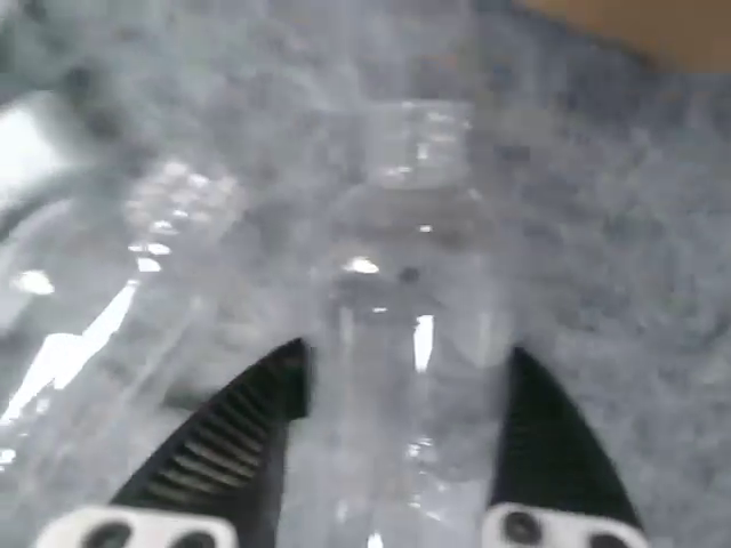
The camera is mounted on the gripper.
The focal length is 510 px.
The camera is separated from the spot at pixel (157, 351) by 0.139 m.
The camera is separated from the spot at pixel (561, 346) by 0.129 m.
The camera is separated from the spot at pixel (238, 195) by 0.122 m.
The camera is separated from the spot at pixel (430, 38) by 0.108 m.
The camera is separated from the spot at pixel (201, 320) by 0.135 m.
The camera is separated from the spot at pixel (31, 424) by 0.146 m.
